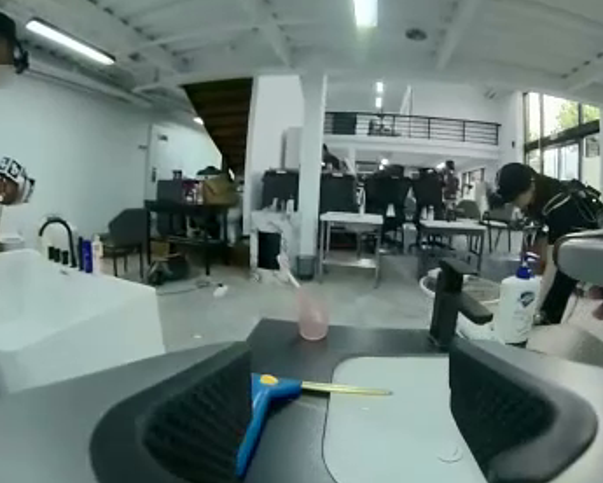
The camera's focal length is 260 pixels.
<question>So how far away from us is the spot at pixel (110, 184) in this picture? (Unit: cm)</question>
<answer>466.6 centimeters</answer>
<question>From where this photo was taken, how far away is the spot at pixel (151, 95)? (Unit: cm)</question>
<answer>441.0 centimeters</answer>
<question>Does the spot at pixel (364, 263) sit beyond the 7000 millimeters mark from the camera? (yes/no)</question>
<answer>no</answer>
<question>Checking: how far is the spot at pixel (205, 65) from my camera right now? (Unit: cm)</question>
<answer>358.1 centimeters</answer>
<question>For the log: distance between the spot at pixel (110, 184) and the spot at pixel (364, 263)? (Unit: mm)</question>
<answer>4845 millimeters</answer>
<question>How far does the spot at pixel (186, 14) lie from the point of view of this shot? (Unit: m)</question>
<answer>2.404 meters</answer>
